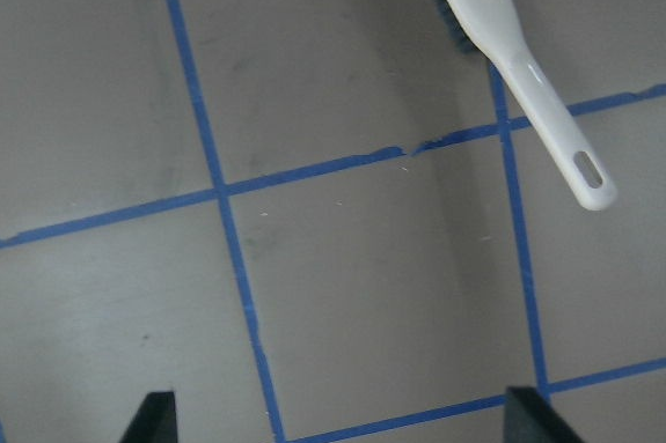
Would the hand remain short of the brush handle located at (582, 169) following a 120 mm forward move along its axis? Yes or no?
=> yes
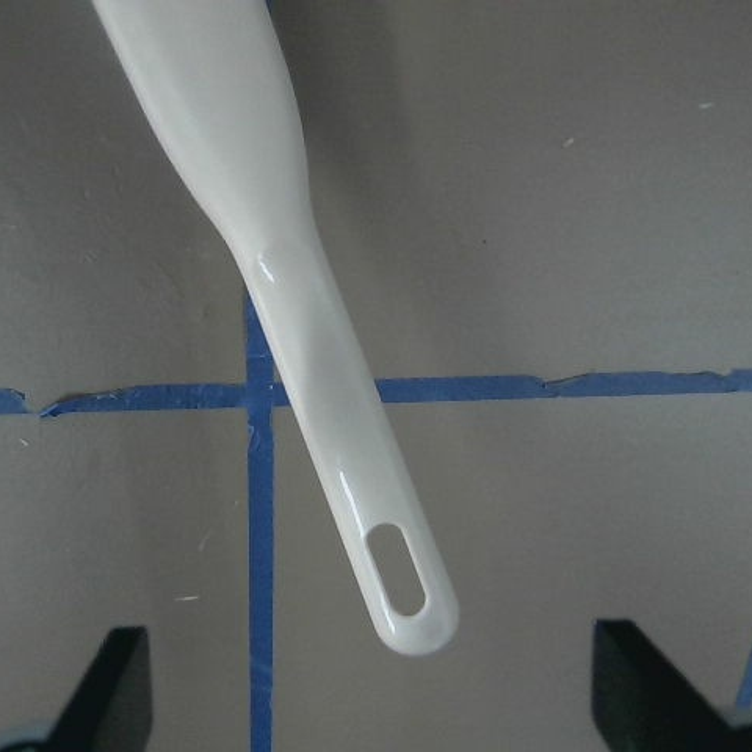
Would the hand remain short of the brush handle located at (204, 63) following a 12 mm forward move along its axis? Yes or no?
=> yes
